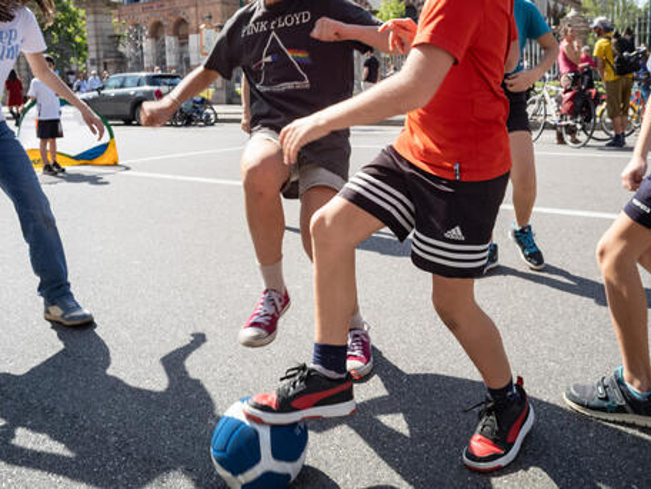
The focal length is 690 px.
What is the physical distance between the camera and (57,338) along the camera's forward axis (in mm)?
3582

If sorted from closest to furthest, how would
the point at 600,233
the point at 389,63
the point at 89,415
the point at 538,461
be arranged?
the point at 538,461 → the point at 89,415 → the point at 600,233 → the point at 389,63

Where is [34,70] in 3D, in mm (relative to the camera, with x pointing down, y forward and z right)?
(-983, 3951, -1645)

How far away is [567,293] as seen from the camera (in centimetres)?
406

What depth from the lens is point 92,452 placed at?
2.45 metres

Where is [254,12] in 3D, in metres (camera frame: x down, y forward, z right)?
(-1.06, 3.16, -0.32)

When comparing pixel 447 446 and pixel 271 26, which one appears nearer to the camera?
pixel 447 446

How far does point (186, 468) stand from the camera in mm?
2317

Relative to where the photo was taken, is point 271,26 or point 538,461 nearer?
point 538,461

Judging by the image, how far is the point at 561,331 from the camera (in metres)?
3.45

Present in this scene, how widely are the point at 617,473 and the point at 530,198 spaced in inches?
103

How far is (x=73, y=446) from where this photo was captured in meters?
2.49

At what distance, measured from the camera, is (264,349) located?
3.32 m

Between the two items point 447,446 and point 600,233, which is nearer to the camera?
point 447,446

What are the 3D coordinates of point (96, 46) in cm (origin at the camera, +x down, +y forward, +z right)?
(-1212, 4268, -1404)

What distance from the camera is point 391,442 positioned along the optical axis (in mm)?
2445

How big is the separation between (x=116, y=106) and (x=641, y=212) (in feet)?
73.2

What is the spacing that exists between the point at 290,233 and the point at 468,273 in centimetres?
385

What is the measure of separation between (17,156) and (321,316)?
2.18 meters

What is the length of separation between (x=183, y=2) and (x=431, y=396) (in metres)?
42.9

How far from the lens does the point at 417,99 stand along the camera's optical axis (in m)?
1.86

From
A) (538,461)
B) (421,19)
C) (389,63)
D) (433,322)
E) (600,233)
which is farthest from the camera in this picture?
(389,63)

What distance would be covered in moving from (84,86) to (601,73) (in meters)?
18.4
